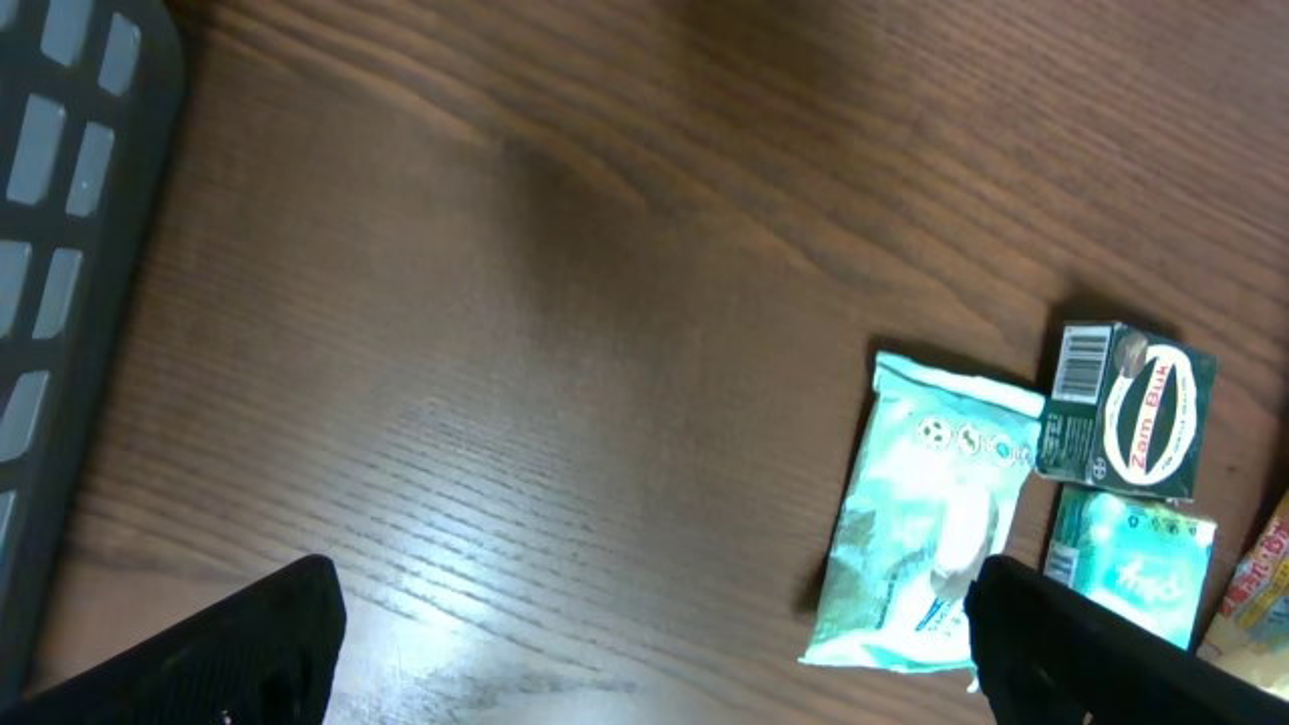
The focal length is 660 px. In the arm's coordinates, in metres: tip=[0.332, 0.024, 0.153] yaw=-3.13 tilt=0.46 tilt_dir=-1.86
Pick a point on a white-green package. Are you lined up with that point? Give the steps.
White-green package: pixel (951, 436)
Going straight down, the gripper lands at: (586, 444)
Offset right in the picture ≈ 0.136 m
Offset up in the picture ≈ 0.005 m
Picture right, in the arm's axes = (cos(yaw), sin(yaw)) = (cos(-3.13), sin(-3.13)) = (-1.000, -0.012)
Picture up, in the arm's axes = (-sin(yaw), cos(yaw)) = (0.012, -1.000)
Move = offset right × picture right + offset up × picture up = 0.136 × (-1.000, -0.012) + 0.005 × (0.012, -1.000) = (-0.136, -0.007) m
Goal = tip + move = (0.332, 0.024) + (-0.136, -0.007) = (0.196, 0.017) m
Length of the move = √((-0.136)² + (-0.007)²) = 0.136 m
Lined up (within 0.02 m)? 0.136 ≥ 0.02, so no
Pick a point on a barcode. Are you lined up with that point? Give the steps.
Barcode: pixel (1084, 345)
Going straight down, the gripper lands at: (586, 444)
Offset right in the picture ≈ 0.196 m
Offset up in the picture ≈ 0.041 m
Picture right, in the arm's axes = (cos(yaw), sin(yaw)) = (cos(-3.13), sin(-3.13)) = (-1.000, -0.012)
Picture up, in the arm's axes = (-sin(yaw), cos(yaw)) = (0.012, -1.000)
Move = offset right × picture right + offset up × picture up = 0.196 × (-1.000, -0.012) + 0.041 × (0.012, -1.000) = (-0.196, -0.043) m
Goal = tip + move = (0.332, 0.024) + (-0.196, -0.043) = (0.136, -0.019) m
Length of the move = √((-0.196)² + (-0.043)²) = 0.201 m
Lined up (within 0.02 m)? 0.201 ≥ 0.02, so no
